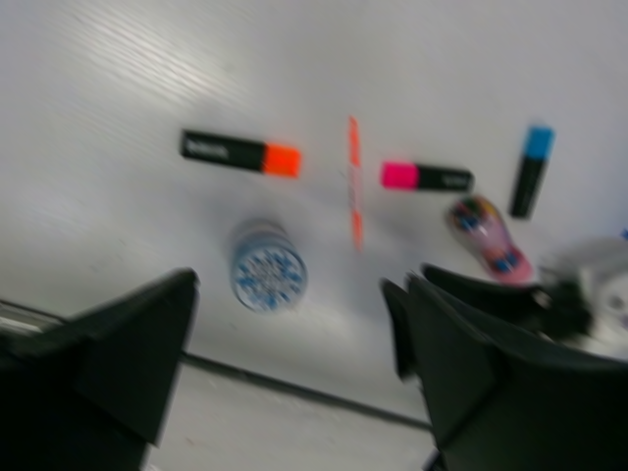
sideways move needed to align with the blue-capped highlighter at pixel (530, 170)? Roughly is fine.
I'd say 248 millimetres right.
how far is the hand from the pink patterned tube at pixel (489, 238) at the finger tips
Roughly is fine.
Close to 322 millimetres.
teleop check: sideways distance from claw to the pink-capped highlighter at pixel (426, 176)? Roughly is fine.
I'd say 120 millimetres right.
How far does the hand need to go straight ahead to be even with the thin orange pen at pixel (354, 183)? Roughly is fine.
Close to 211 millimetres.
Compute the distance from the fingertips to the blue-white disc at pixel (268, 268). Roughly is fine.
About 177 millimetres straight-line.
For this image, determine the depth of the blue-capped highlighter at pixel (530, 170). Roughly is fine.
I'd say 432 millimetres.
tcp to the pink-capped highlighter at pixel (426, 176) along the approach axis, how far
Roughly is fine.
Roughly 221 millimetres.
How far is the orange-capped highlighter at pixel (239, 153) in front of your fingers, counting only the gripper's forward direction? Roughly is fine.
About 192 millimetres, forward only.
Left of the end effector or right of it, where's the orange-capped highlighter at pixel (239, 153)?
Left.
